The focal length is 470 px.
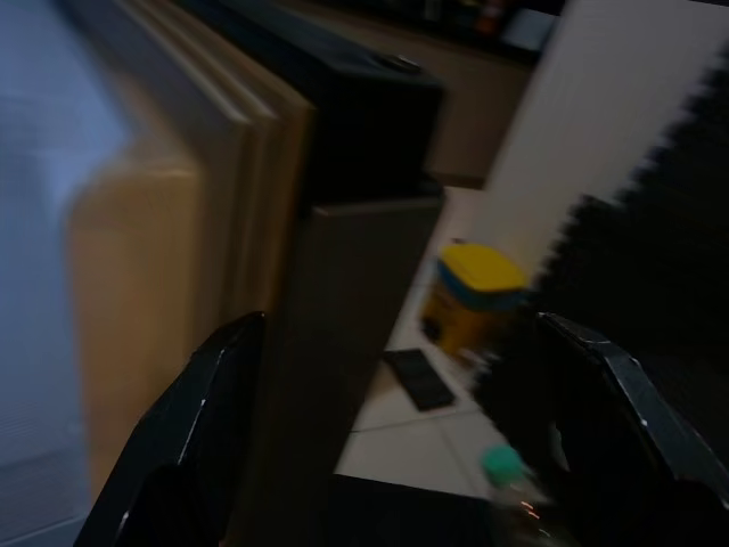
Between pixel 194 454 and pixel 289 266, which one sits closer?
pixel 194 454

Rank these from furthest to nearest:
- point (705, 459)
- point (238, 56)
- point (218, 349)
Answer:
point (238, 56) > point (218, 349) > point (705, 459)

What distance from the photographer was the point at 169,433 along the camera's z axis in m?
0.069

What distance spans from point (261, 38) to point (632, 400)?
0.107 m

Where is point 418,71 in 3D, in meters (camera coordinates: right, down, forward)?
(0.010, -0.044, 0.100)

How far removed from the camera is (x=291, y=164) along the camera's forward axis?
89 millimetres

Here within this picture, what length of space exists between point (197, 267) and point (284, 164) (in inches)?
1.55

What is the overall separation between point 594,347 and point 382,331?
0.178ft

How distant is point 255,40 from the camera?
0.109 metres

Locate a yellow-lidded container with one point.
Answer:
[473,292]

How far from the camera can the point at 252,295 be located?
104mm

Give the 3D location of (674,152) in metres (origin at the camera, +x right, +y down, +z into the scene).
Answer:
(0.595, -0.235, 0.906)

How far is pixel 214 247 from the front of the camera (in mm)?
106

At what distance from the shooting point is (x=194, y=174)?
10.4 centimetres

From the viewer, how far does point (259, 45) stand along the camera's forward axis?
0.107 m

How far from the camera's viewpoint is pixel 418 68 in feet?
0.327
